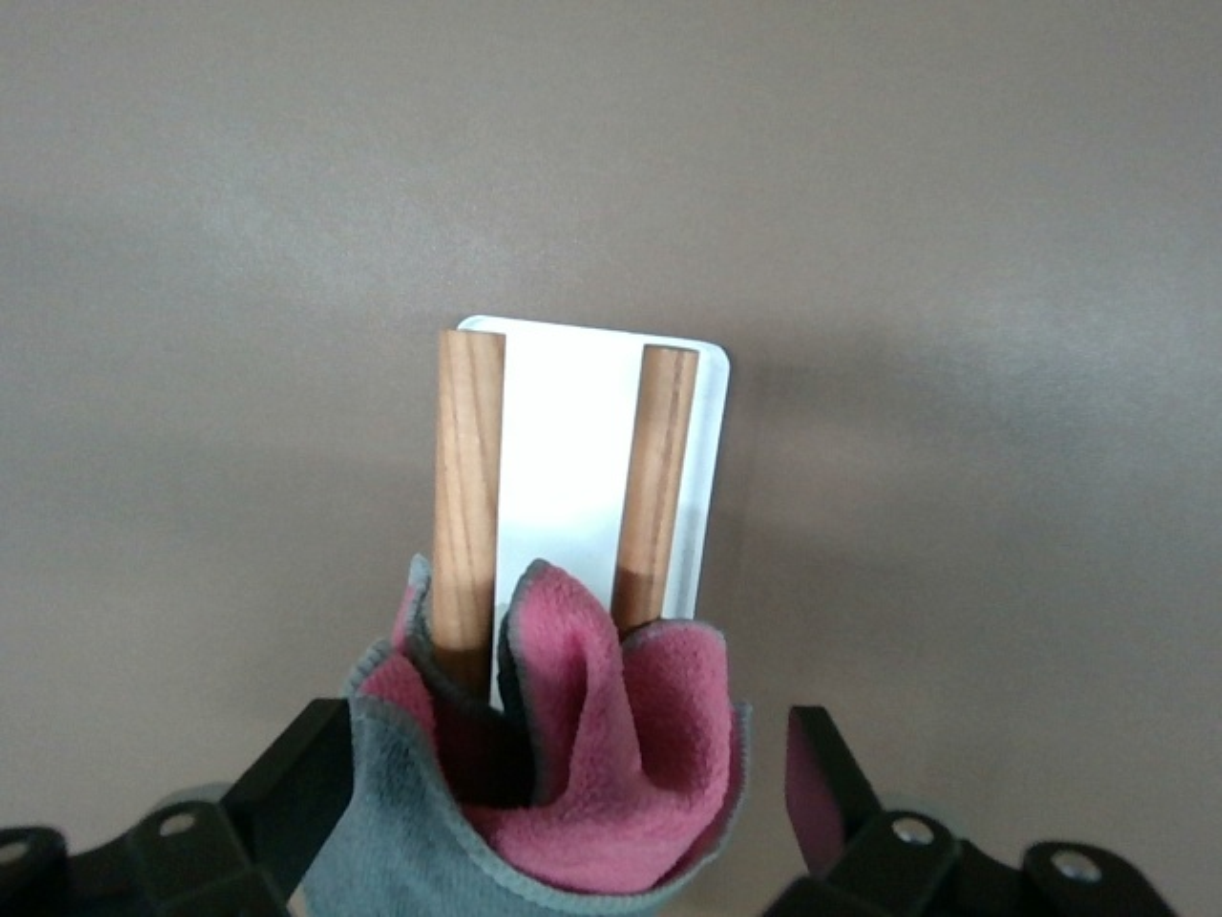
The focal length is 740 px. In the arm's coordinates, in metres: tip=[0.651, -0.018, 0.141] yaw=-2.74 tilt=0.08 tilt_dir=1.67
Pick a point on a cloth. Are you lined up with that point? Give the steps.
Cloth: pixel (571, 763)
Where the gripper would land: (570, 746)
Offset right in the image: about 0.001 m
Offset up in the image: about 0.003 m
Image right, in the arm's axes = (cos(yaw), sin(yaw)) = (cos(-2.74), sin(-2.74)) = (-0.920, -0.391)
Image up, in the arm's axes = (-sin(yaw), cos(yaw)) = (0.391, -0.920)
Move = offset right * image right + offset up * image up = 0.001 * (-0.920, -0.391) + 0.003 * (0.391, -0.920) = (0.000, -0.003) m
Goal = tip + move = (0.651, -0.018) + (0.000, -0.003) = (0.651, -0.021) m
Length of the move = sqrt(0.000^2 + (-0.003)^2) = 0.003 m
Lined up (within 0.02 m)? 0.003 < 0.02, so yes
